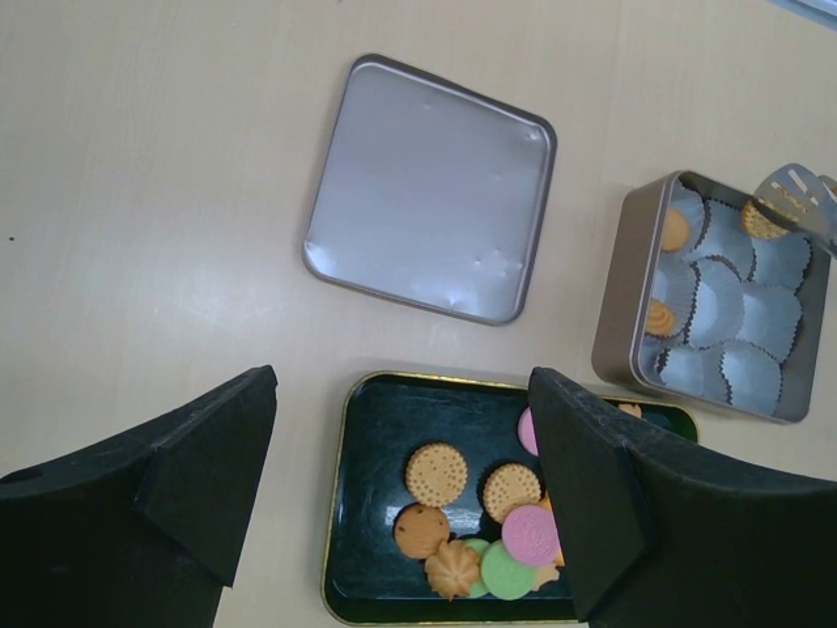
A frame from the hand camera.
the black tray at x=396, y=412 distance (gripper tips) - 25.2 centimetres.
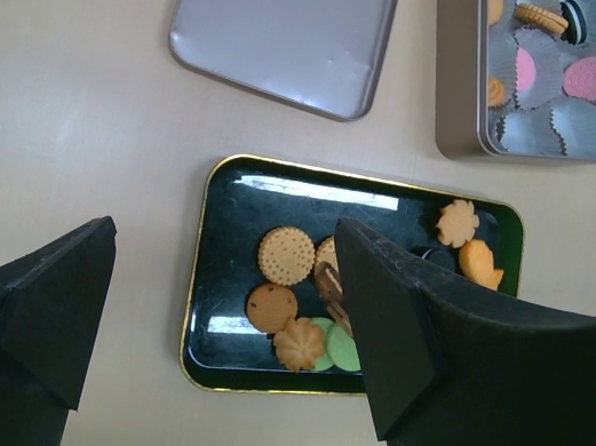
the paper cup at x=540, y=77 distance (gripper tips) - 43.0 centimetres.
